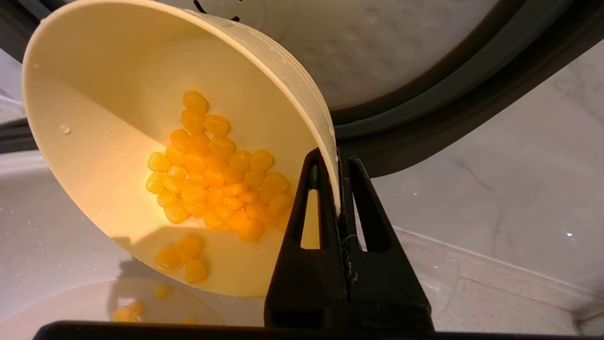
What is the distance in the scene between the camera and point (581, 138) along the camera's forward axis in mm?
314

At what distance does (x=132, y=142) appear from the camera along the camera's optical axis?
0.191m

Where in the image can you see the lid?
(421, 68)

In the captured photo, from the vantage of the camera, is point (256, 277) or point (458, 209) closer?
point (256, 277)

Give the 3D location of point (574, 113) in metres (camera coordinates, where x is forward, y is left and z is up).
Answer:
(0.302, -0.272, 0.058)

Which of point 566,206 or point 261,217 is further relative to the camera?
point 566,206

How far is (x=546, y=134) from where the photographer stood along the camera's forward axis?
0.317m

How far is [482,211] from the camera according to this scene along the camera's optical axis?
1.251 feet

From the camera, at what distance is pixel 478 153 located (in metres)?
0.341

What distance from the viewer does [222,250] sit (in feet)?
0.652

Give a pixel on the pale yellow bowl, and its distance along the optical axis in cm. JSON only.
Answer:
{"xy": [118, 155], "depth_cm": 18.7}

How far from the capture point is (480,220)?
1.278ft

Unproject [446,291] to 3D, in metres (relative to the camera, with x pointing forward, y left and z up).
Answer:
(0.421, -0.200, -0.167)

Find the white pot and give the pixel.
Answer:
(38, 245)

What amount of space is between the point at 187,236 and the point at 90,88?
0.341 feet

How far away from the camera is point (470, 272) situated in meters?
0.430

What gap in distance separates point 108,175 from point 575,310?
0.625m

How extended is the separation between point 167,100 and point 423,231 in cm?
35.8

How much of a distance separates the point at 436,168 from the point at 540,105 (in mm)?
117
